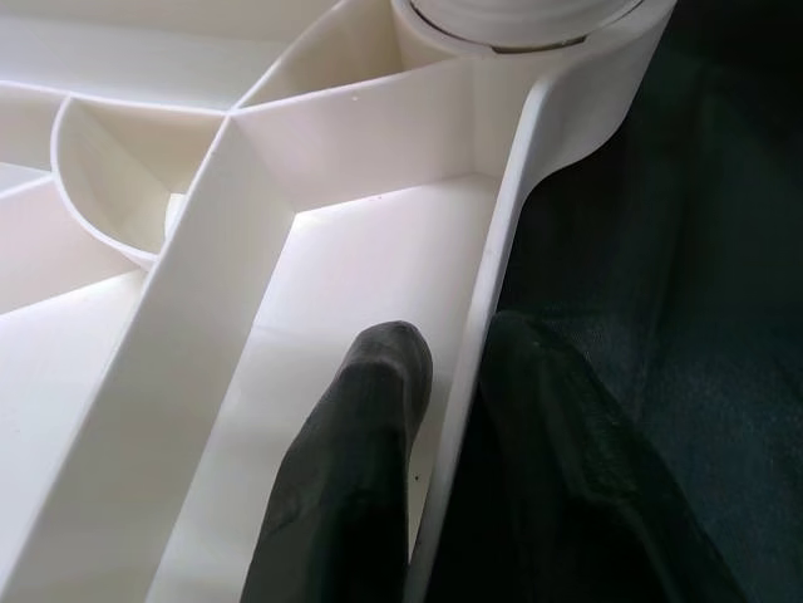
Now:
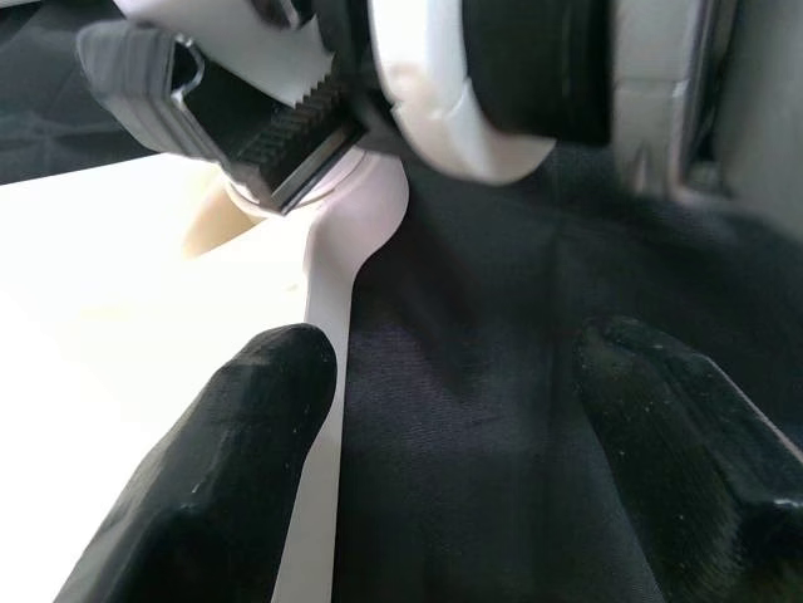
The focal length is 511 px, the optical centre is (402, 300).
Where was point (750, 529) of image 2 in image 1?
on the gripper
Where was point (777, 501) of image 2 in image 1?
on the gripper
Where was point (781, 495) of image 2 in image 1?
on the gripper
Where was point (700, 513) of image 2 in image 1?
on the gripper
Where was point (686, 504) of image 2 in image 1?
on the gripper
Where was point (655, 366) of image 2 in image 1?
on the gripper
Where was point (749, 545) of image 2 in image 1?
on the gripper
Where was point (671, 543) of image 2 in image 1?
on the gripper
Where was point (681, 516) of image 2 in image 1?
on the gripper
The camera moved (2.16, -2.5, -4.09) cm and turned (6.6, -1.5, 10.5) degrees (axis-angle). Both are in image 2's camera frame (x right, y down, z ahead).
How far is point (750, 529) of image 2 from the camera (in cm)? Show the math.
Same point in image 1: it moves with the camera, so can't triangulate
Depth by eye ≈ 5.3 cm
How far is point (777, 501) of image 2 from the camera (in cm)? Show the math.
Same point in image 1: it moves with the camera, so can't triangulate
Depth by eye ≈ 5.3 cm
